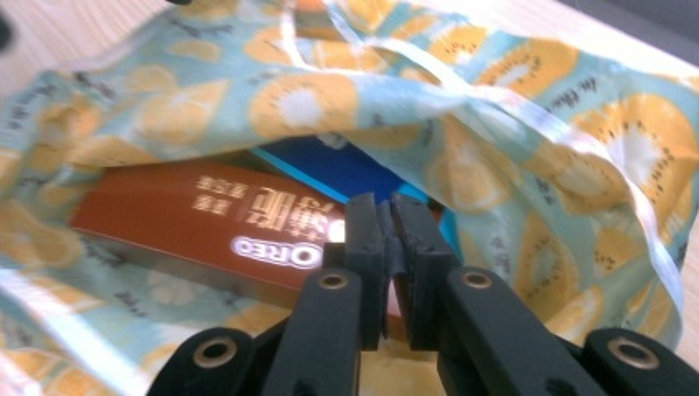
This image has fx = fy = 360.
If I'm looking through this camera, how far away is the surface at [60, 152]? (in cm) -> Approximately 19.4 centimetres.
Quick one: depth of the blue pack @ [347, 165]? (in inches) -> Around 7.3 inches.
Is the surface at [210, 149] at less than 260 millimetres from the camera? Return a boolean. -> true
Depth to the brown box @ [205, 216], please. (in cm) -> Looks like 17.7 centimetres.
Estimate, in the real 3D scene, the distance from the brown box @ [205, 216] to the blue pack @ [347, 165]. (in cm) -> About 7.5 centimetres.
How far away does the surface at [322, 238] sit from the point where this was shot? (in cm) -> Maybe 16.9 centimetres.
